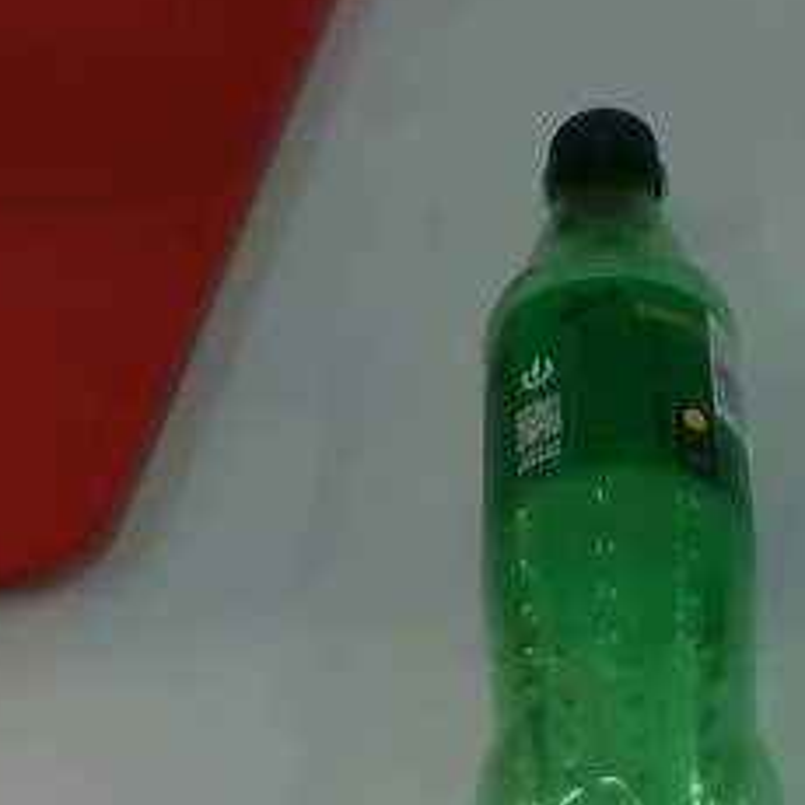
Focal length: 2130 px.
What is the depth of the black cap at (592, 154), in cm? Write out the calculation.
True span: about 2.8 cm
Edge pixels: (551, 154), (659, 154)
Span in pixels = 659 - 551 = 108 px
Depth = focal length * true span / span in pixels = 2130 * 2.8 / 108 = 55.2 cm
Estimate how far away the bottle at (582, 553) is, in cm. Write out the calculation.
True span: about 5.7 cm
Edge pixels: (488, 553), (754, 553)
Span in pixels = 754 - 488 = 266 px
Depth = focal length * true span / span in pixels = 2130 * 5.7 / 266 = 45.6 cm
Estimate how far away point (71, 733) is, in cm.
48.8
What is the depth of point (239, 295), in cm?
58.0
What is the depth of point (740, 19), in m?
0.644
